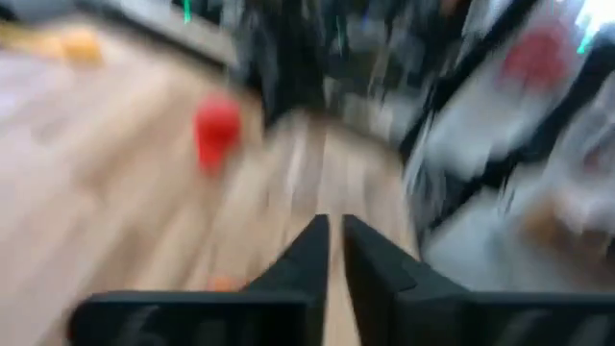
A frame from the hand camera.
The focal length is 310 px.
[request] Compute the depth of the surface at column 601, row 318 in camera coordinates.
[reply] The camera's distance to the surface at column 601, row 318 comes out to 1.4 in.
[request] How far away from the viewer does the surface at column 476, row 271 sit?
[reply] The surface at column 476, row 271 sits 78.3 in from the camera.
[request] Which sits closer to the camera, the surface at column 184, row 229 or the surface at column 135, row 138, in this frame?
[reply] In the comparison between the surface at column 184, row 229 and the surface at column 135, row 138, the closer to the camera is the surface at column 184, row 229.
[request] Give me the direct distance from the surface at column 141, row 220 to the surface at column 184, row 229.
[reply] Going straight from the surface at column 141, row 220 to the surface at column 184, row 229 covers 1.8 in.
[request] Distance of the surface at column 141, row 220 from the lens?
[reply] The distance from the camera to the surface at column 141, row 220 is 13.8 in.
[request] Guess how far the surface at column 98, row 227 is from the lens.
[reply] The surface at column 98, row 227 has a depth from the camera of 12.8 in.
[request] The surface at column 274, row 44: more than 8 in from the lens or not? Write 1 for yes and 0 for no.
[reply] 1
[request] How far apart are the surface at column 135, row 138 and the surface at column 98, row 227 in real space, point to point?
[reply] distance from the surface at column 135, row 138 to the surface at column 98, row 227 is roughly 5.9 in
